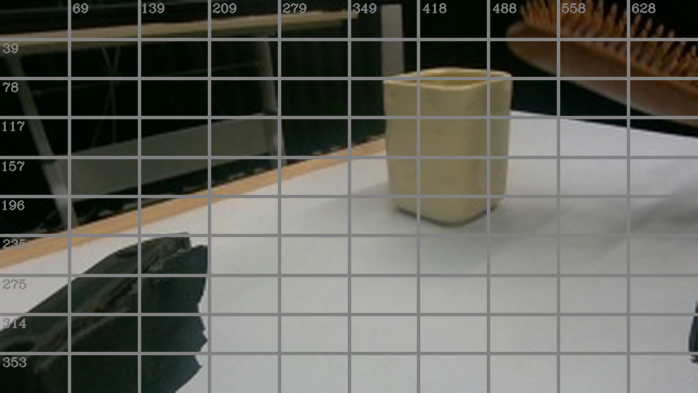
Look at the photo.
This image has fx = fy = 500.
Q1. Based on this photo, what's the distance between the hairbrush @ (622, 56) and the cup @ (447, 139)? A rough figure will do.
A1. 126 millimetres

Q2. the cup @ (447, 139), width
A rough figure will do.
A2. 96 millimetres

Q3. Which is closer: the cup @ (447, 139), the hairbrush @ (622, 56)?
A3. The hairbrush

